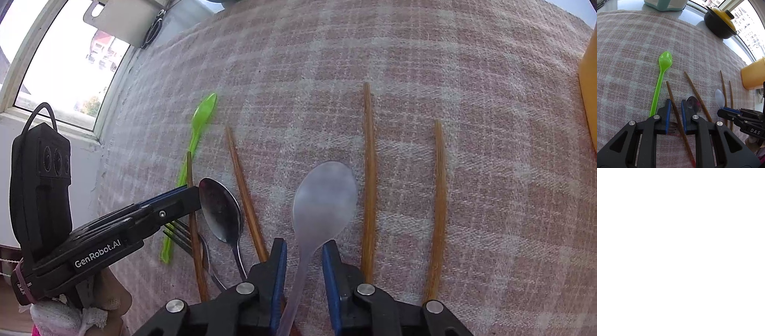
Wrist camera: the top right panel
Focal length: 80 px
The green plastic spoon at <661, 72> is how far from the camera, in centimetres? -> around 12.8 centimetres
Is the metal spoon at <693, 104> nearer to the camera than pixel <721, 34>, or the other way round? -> the metal spoon at <693, 104>
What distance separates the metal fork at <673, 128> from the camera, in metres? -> around 0.118 metres
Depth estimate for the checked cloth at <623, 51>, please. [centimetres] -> around 10.7 centimetres
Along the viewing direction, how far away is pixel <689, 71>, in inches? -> around 6.1 inches
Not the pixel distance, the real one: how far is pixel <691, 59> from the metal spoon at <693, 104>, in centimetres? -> around 9.4 centimetres
